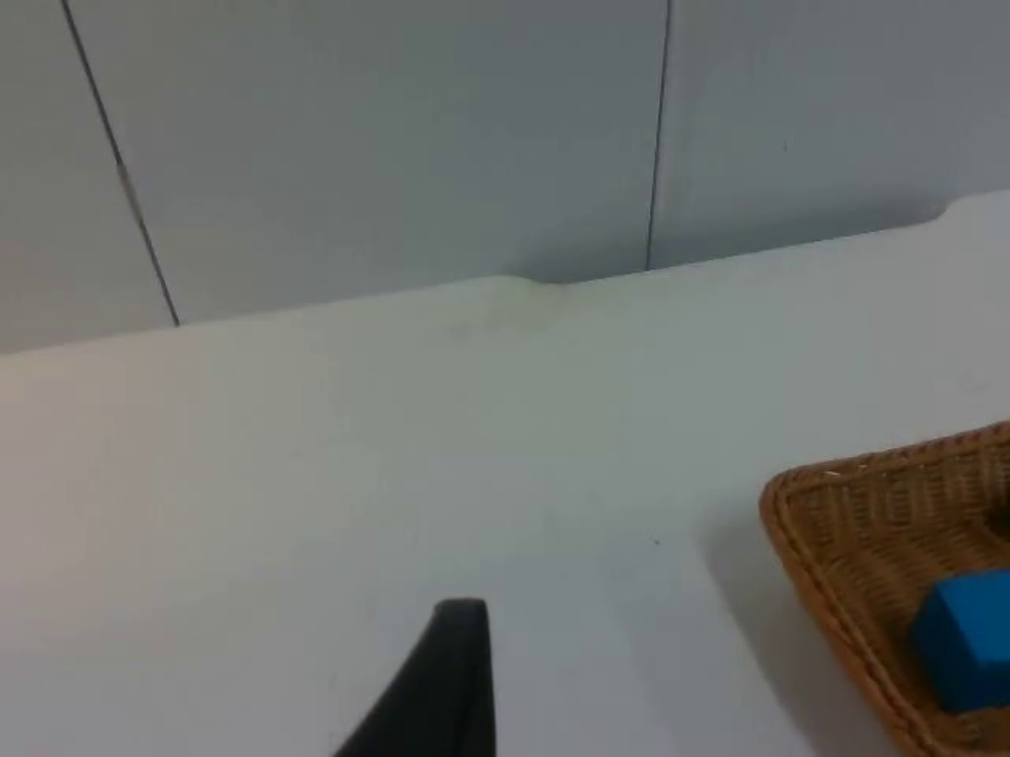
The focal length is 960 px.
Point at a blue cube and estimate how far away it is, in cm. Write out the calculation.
Position in the image: (963, 622)
Endpoints: (960, 576), (960, 712)
Apparent span = 712 - 576 = 136 px
Real span ≈ 6.7 cm
Distance = focal length · real span / apparent span = 960 · 6.7 / 136 = 47.3 cm
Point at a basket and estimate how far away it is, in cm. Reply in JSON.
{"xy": [868, 529], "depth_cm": 57.3}
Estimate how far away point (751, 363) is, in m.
0.72
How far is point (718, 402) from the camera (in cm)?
69.3
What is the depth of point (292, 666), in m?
0.54
